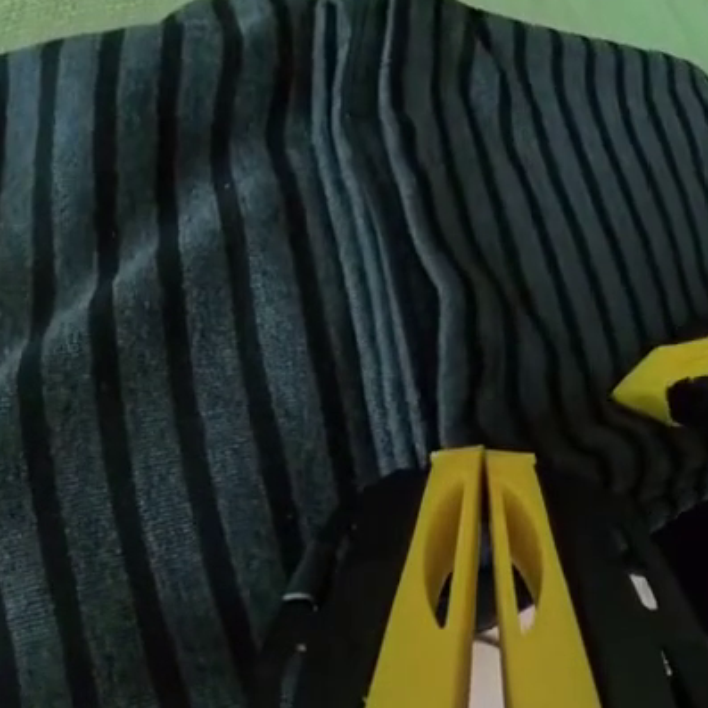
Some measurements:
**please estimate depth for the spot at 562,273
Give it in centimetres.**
Roughly 20.9 cm from the viewpoint.

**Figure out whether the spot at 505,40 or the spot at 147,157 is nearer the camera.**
The spot at 147,157 is the nearer one.

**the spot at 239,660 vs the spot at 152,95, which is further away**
The spot at 152,95 lies farther out.

